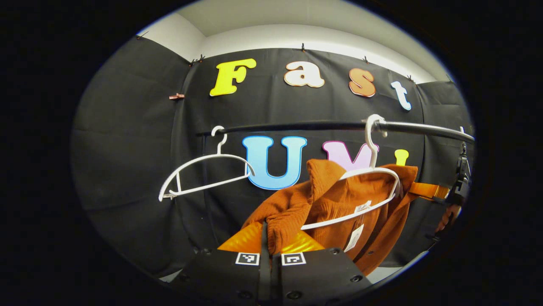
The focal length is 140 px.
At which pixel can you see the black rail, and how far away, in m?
[322,126], 0.195 m

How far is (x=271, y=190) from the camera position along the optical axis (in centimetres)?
66.3

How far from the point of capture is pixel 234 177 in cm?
69.7

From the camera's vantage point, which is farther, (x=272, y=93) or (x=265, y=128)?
(x=272, y=93)

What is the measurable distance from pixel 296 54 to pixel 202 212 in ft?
4.311

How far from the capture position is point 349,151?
2.056 feet

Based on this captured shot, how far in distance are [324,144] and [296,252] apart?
0.634m

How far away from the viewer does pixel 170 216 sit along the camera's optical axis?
621 millimetres

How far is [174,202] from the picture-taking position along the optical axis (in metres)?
0.681

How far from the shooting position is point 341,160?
634 millimetres

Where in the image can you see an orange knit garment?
(335, 204)

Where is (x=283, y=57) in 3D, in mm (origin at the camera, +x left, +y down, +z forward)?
(-81, -686, 634)

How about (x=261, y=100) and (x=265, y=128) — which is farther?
(x=261, y=100)

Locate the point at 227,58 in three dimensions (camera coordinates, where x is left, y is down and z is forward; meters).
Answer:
(0.295, -0.738, 0.666)

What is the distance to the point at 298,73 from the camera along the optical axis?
2.075ft

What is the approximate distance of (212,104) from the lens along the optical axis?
27.19 inches

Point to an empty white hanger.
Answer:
(203, 170)

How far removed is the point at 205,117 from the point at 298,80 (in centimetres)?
57.8

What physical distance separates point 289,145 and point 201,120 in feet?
1.754
